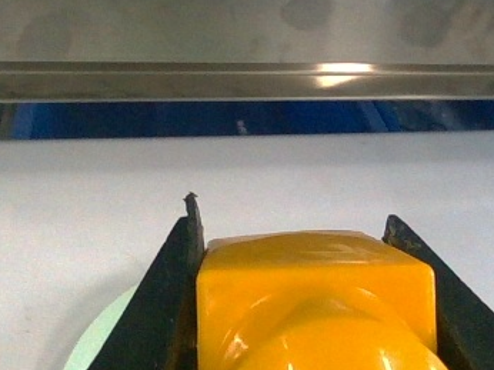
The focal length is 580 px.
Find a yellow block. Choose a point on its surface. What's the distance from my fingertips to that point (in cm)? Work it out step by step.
Where the fingertips would meet: at (288, 241), depth ≈ 10.0 cm
Yellow block: at (316, 320), depth ≈ 6.6 cm
Forward = object depth − fingertip depth = 6.6 − 10.0 = -3.4 cm
Right of the fingertips ≈ 0.0 cm
Down from the fingertips ≈ 0.1 cm
Total distance = √(forward² + right² + down²) = √((-3.4)² + 0.0² + 0.1²) = 3.4 cm
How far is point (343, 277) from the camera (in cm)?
7.5
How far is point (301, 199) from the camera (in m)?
0.425
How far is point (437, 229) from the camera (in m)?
0.427
